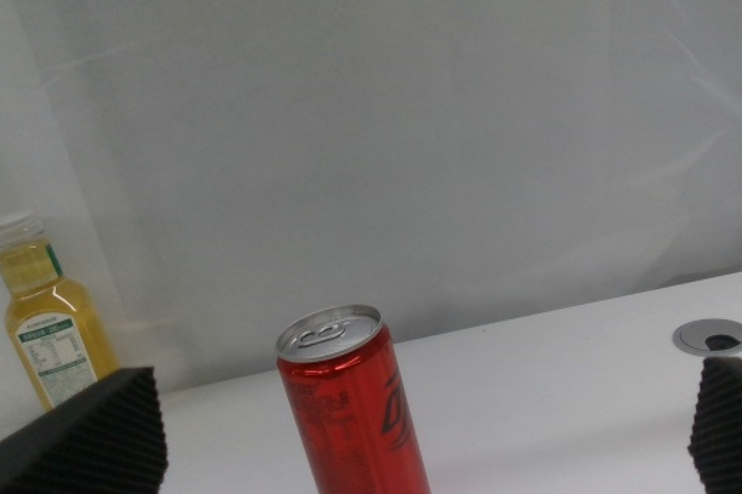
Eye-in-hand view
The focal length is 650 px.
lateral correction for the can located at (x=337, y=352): left
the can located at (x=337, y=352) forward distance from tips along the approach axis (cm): 16
